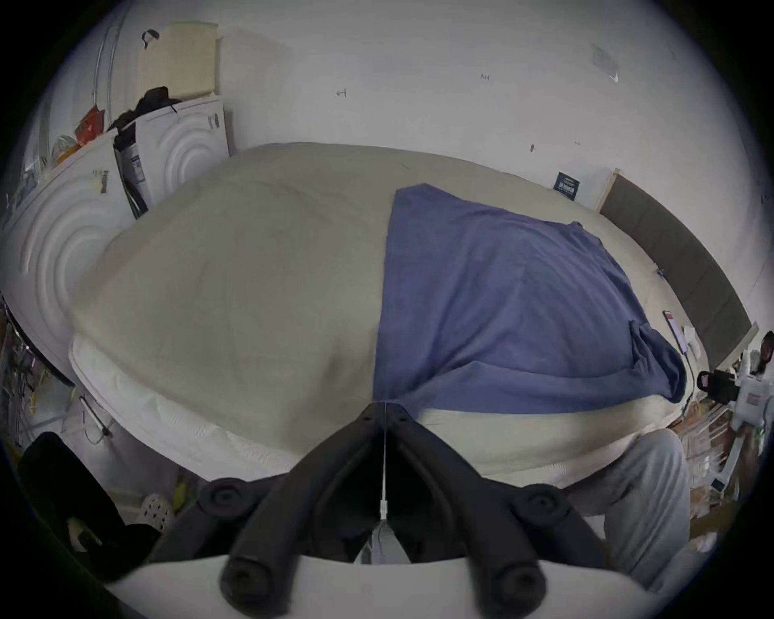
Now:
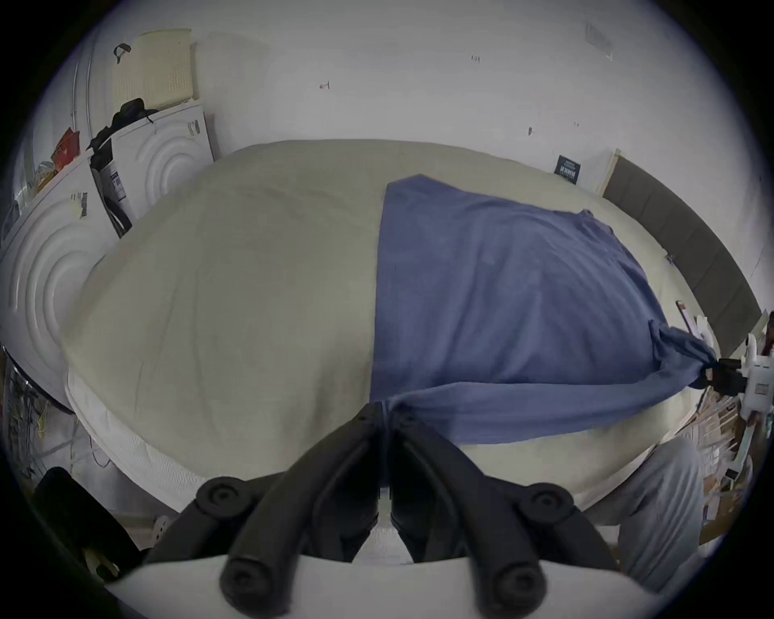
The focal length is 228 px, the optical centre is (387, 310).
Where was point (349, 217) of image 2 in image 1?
[361, 216]
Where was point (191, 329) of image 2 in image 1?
[217, 297]
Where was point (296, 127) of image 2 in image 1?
[310, 130]
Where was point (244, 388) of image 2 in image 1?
[266, 344]
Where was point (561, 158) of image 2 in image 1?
[561, 175]
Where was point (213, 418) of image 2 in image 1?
[235, 369]
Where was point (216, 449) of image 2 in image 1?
[234, 395]
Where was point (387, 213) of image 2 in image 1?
[394, 215]
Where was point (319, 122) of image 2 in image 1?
[333, 127]
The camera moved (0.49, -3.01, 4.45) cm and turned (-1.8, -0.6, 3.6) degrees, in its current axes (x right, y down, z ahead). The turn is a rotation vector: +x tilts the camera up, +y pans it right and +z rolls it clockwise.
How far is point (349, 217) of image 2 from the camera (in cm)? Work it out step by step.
In image 1: (361, 216)
Lens distortion: small
Corrected for the turn = (361, 216) rotated by (1.8, 0.6, -3.6) degrees = (357, 209)
Disparity in x = 357 - 349 = 8 px, too small to triangulate
Depth by eye ≈ 31.0 cm
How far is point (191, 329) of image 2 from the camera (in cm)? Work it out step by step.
In image 1: (217, 297)
Lens distortion: too large to triangulate
Depth by eye ≈ 18.3 cm
